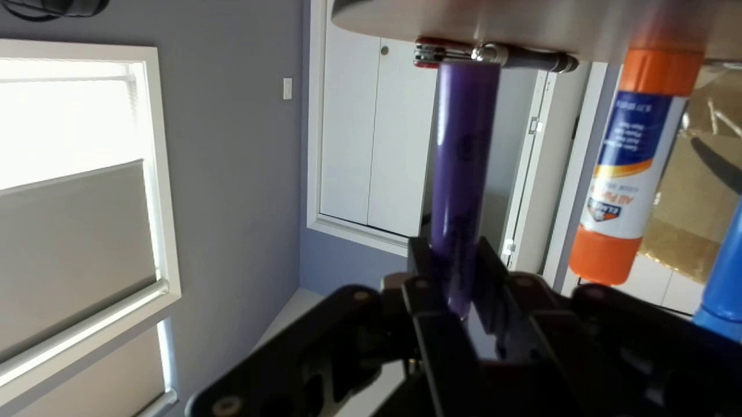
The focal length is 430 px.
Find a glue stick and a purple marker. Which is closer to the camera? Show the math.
Glue stick: pixel (661, 71), depth: about 16.7 cm
Purple marker: pixel (467, 80), depth: about 11.7 cm
Depths: 11.7 < 16.7
Closer to the camera: purple marker
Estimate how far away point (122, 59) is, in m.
1.52
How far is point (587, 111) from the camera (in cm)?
198.5
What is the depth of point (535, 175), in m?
1.90
